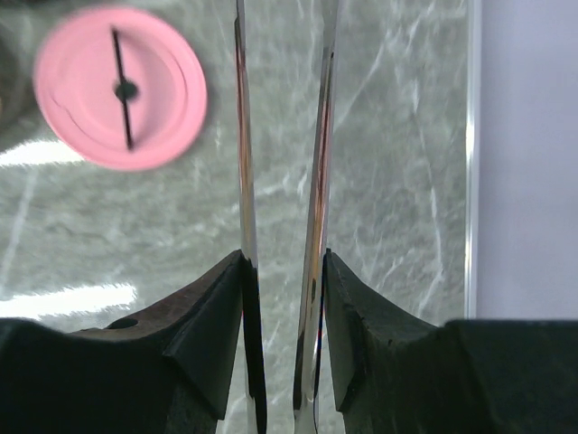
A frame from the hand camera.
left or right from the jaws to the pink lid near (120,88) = Left.
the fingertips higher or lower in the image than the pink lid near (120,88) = Lower.
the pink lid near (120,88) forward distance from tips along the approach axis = 6.6in.
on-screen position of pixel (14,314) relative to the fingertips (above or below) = Below.
